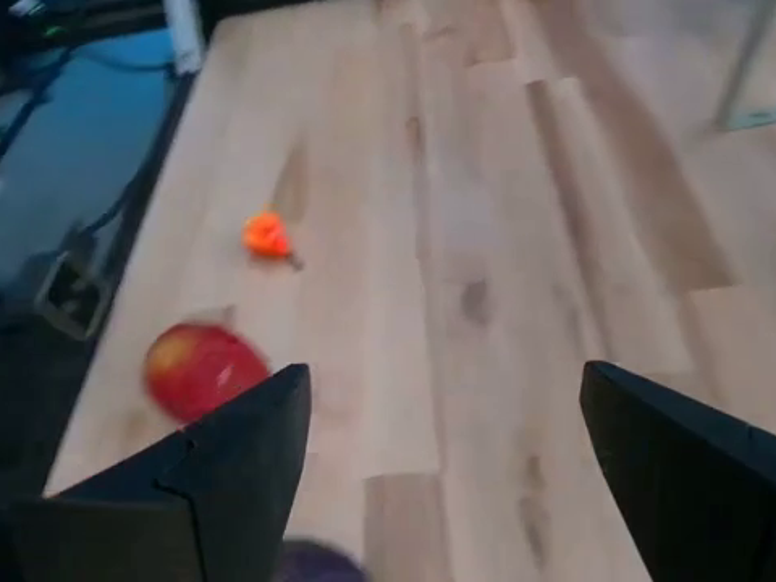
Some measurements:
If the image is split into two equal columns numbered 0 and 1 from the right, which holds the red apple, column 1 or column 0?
column 1
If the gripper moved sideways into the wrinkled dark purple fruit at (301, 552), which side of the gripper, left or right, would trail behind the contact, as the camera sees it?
right
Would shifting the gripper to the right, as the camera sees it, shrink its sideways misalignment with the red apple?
no
